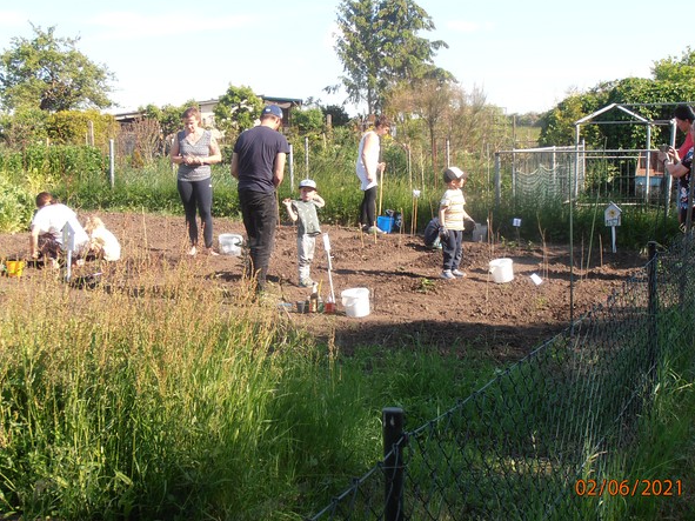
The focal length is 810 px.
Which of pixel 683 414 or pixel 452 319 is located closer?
pixel 683 414

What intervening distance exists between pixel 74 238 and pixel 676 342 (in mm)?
5298

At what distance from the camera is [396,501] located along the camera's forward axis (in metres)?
1.97

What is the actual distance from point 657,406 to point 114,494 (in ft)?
9.52

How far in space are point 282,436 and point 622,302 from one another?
2.10 metres

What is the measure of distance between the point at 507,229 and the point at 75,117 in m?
26.3

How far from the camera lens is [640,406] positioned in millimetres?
4412

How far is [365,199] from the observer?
12.5 m

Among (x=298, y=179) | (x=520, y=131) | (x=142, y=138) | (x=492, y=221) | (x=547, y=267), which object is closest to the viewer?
(x=547, y=267)

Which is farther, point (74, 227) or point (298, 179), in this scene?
point (298, 179)

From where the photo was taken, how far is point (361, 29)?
72565 mm

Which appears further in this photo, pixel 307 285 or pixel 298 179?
pixel 298 179

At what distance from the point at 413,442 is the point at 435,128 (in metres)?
24.0

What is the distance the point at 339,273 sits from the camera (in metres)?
9.48

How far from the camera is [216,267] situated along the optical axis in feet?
30.4

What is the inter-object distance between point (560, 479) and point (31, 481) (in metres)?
2.04

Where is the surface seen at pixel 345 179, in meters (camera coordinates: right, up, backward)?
(-0.04, 1.52, -15.29)

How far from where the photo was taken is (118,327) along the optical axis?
11.9ft

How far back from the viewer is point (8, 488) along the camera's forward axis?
10.3 ft

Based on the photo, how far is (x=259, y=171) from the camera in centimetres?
750

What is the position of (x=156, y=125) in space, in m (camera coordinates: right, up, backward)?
(-5.15, 3.66, -22.08)

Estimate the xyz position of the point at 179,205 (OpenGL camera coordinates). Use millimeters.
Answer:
(-3355, 1103, -16285)

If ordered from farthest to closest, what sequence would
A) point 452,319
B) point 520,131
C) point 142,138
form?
point 520,131
point 142,138
point 452,319
